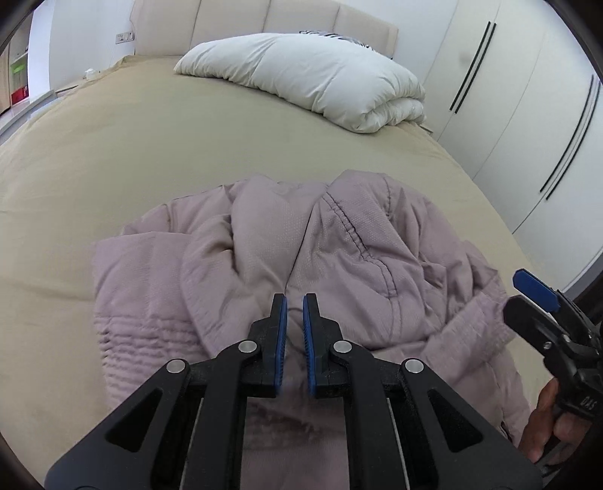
What distance is point x=167, y=302 from the camera at in cm? Leave out the unit. 11.3
Would you say point x=429, y=392 is behind point x=422, y=133, depth-wise, from the camera's view? Yes or no? no
How far apart are point x=317, y=170 and point x=401, y=251 in real space, point to point in cm? Leave out the unit. 21.3
What distance is there between point x=167, y=302 and point x=422, y=133 in cm? Leave out the unit. 103.0
Distance from camera to point x=352, y=187: does it exceed 30 centimetres? Yes or no? no
